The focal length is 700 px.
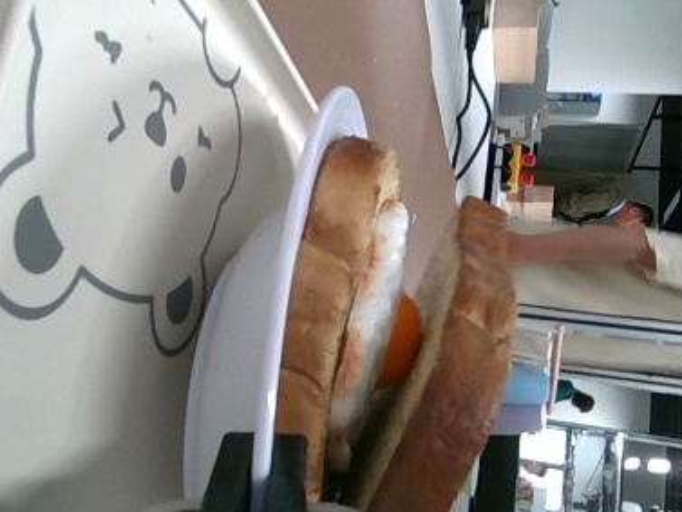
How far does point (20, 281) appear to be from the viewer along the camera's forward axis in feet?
0.469

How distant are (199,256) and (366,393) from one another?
7.0 centimetres

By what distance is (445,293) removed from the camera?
204 mm

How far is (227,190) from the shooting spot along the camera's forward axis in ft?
0.777

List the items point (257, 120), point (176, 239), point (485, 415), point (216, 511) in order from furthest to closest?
point (257, 120) → point (176, 239) → point (485, 415) → point (216, 511)

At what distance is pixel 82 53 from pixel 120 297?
62 mm

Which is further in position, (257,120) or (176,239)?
(257,120)

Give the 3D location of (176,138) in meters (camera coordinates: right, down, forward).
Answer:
(-0.048, -0.034, 0.200)

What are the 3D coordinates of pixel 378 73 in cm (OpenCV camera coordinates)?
(2.4, -11.7, 44.4)

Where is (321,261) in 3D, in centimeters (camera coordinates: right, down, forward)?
(-0.5, 0.1, 18.6)

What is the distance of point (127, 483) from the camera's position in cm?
19.2

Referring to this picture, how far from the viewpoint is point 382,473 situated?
0.176 meters

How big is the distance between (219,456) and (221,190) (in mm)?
107

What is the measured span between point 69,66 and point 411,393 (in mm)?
116

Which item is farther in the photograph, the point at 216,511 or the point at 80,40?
the point at 80,40

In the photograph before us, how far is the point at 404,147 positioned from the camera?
0.550 meters

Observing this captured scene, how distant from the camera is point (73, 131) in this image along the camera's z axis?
15.5 cm

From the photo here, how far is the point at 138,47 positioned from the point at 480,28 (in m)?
0.886

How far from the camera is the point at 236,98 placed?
238 millimetres

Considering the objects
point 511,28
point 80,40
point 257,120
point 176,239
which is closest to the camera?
point 80,40

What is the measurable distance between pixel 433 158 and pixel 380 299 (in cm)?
53.1

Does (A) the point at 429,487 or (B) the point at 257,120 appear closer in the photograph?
(A) the point at 429,487

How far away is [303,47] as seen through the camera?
1.003 feet
